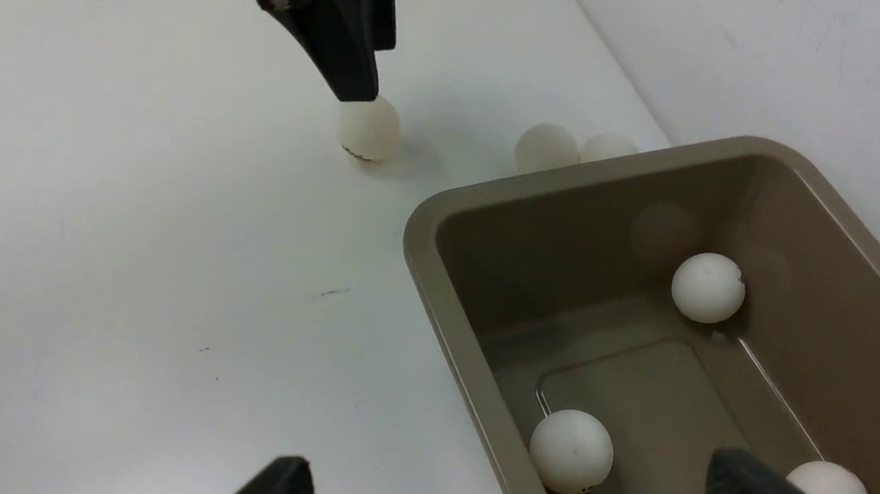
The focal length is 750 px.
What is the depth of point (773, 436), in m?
0.414
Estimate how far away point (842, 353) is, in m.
0.391
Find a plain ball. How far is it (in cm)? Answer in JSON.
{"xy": [569, 438], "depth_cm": 34.8}
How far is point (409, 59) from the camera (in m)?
0.544
